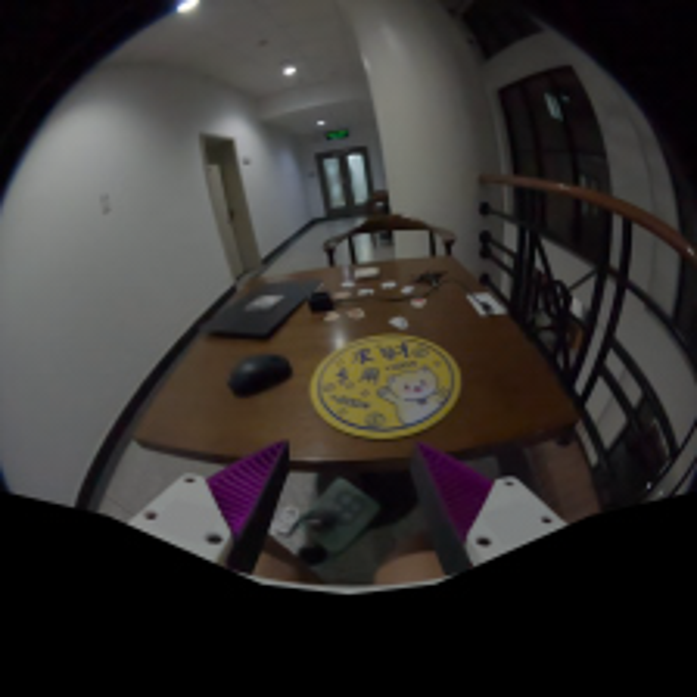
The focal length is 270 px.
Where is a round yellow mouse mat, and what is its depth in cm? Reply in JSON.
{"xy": [381, 387], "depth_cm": 38.1}
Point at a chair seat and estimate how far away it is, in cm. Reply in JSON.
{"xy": [350, 530], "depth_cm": 83.6}
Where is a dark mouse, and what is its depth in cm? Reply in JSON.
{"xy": [259, 374], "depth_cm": 41.3}
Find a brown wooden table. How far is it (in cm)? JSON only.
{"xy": [468, 337], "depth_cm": 44.9}
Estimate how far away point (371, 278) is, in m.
0.74
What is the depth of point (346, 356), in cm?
45.6
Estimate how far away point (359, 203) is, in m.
6.44
